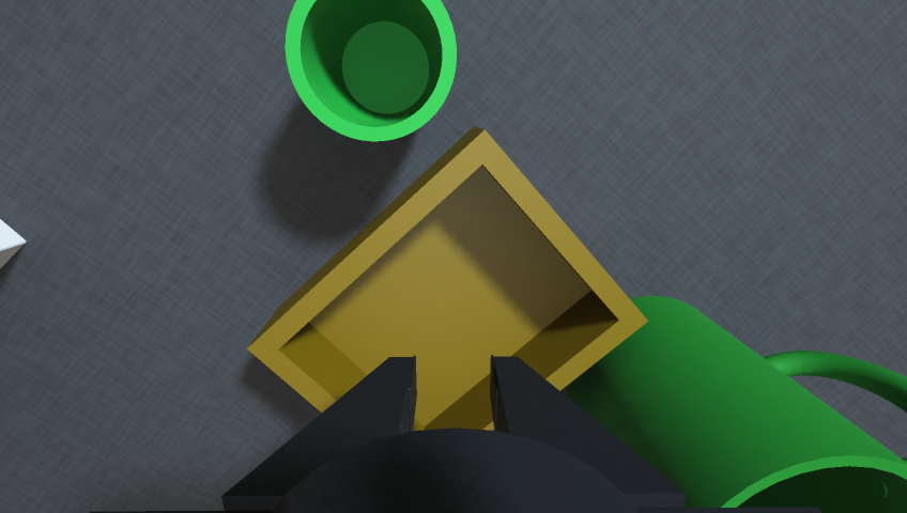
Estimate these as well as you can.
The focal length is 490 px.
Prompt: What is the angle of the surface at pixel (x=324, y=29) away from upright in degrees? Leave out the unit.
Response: 3

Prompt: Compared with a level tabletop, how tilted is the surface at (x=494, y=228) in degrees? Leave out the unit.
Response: 0

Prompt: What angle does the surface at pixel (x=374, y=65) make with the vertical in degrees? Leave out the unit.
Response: 90

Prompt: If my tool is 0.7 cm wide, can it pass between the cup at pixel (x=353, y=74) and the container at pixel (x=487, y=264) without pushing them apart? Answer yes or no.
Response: yes

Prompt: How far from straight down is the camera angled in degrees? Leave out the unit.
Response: 17

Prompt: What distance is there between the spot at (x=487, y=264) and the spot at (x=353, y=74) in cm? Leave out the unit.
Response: 8.8

